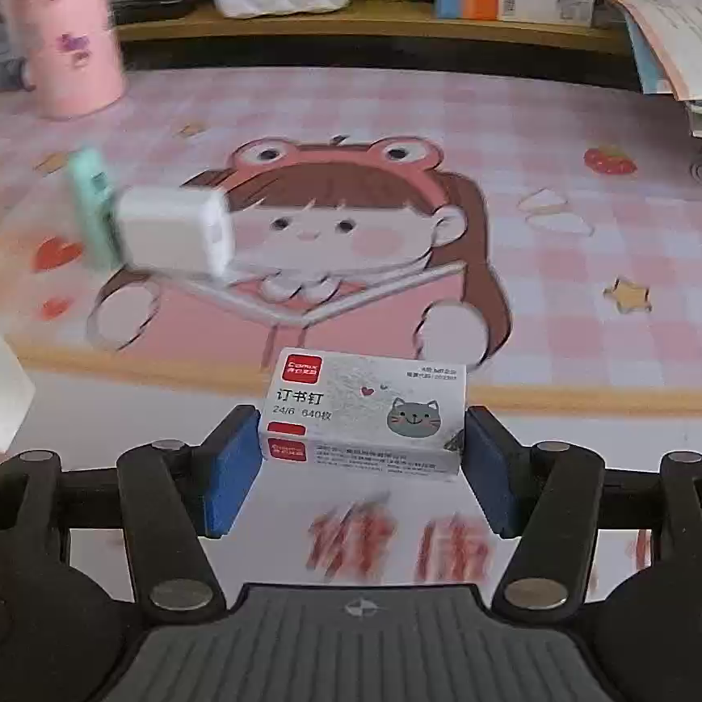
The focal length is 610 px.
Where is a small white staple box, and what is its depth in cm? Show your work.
Position in the image: (367, 414)
Opposite edges: (356, 469), (368, 355)
Span in pixels = √((368 − 356)² + (469 − 355)²) = 115 px
Actual span ≈ 2.7 cm
Distance = focal length × actual span ÷ span in pixels = 610 × 2.7 ÷ 115 = 14.3 cm
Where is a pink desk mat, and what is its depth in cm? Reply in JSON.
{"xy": [621, 256], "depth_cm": 30.5}
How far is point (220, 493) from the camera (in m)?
0.098
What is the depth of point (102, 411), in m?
0.239
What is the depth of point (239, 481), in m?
0.109
